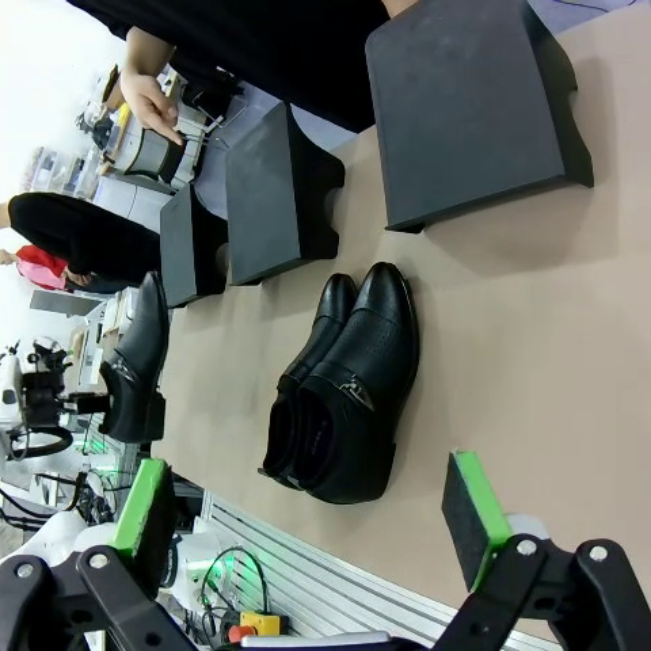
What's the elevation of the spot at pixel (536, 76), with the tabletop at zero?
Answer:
85 mm
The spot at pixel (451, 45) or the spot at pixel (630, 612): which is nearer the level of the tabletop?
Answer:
The spot at pixel (451, 45)
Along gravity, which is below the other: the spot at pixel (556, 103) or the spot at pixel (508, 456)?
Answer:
The spot at pixel (508, 456)
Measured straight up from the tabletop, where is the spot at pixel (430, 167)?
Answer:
74 mm
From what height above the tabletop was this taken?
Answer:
387 mm
